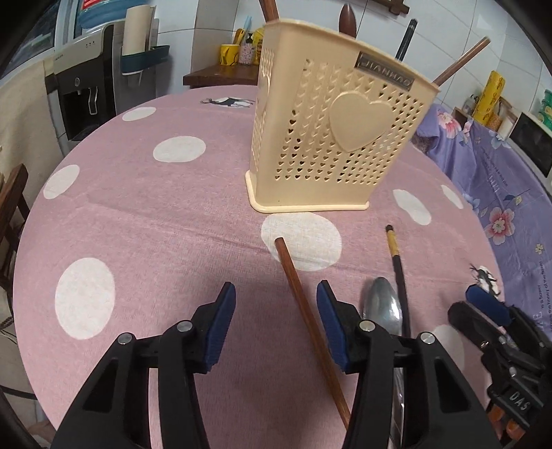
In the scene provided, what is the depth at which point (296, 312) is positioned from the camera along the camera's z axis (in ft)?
0.453

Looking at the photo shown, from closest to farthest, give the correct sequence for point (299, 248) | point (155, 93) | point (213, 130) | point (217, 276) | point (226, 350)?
1. point (226, 350)
2. point (217, 276)
3. point (299, 248)
4. point (213, 130)
5. point (155, 93)

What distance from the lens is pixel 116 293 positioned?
117mm

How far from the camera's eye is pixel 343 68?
0.307 ft

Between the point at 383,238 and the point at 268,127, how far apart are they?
155 mm

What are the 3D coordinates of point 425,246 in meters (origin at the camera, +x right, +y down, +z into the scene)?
(0.178, 0.017, 0.206)

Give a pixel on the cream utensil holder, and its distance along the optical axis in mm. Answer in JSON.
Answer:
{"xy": [331, 138], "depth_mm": 140}

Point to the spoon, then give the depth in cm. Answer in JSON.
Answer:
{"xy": [383, 307], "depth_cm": 13.4}

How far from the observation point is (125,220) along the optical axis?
15.5 centimetres

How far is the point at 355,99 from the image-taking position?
0.112 meters

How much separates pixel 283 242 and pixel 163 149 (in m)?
0.196

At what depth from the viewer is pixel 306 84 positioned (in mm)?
102

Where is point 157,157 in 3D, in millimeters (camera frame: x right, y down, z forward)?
(-144, -90, 216)

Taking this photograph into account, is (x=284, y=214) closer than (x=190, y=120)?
Yes

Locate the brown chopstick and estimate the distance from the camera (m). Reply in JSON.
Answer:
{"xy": [298, 288], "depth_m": 0.145}

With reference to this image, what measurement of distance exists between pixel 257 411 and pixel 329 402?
0.047m

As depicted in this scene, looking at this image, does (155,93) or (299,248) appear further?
(155,93)

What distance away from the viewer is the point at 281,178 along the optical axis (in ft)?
0.539

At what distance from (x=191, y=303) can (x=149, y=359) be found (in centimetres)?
7.1

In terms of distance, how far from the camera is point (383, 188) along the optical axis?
10.13 inches
